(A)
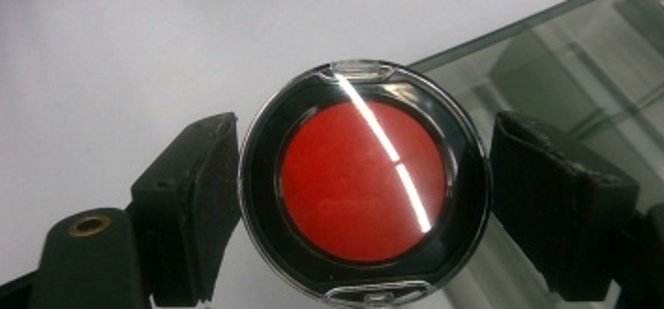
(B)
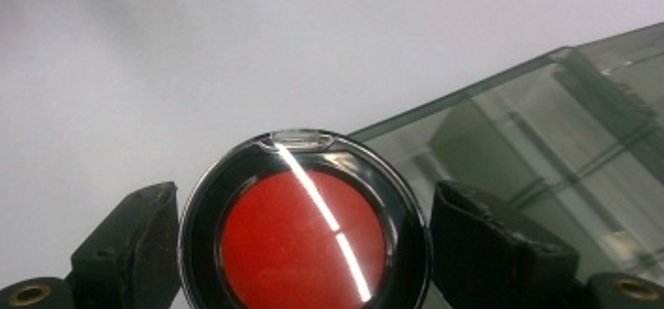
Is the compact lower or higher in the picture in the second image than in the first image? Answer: Lower.
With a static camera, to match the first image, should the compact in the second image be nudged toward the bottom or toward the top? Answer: Toward the top.
